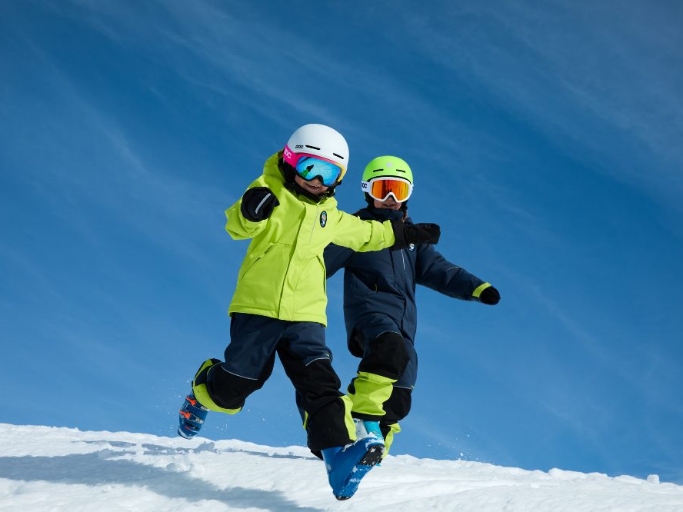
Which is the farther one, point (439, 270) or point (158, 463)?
point (439, 270)

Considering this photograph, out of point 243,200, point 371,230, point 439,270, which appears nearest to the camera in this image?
point 243,200

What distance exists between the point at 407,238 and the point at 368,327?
0.88m

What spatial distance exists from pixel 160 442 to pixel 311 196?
3.28m

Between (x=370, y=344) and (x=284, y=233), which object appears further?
(x=370, y=344)

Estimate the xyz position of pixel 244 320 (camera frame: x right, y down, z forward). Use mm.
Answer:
(-618, 413, 4368)

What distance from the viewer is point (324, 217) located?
4500mm

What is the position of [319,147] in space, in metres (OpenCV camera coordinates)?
(-0.14, -0.70, 4.45)

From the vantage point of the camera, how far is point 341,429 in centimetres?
401

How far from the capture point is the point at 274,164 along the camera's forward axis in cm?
454

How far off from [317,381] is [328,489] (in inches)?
28.8

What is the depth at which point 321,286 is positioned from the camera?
4.47 meters

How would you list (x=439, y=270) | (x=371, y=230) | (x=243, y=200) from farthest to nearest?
(x=439, y=270), (x=371, y=230), (x=243, y=200)

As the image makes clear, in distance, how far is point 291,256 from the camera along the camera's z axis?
4.33m

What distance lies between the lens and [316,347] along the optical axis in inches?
168

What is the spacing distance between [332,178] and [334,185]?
8 cm

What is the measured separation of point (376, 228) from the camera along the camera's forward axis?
499 cm

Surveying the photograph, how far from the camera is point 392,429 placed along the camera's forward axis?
18.8 ft

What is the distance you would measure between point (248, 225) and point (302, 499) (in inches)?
65.7

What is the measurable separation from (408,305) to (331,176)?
1.73m

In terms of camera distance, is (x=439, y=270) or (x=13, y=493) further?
(x=439, y=270)

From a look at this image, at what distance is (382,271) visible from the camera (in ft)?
18.9

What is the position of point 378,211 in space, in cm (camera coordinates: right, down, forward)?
(33, -40, 615)
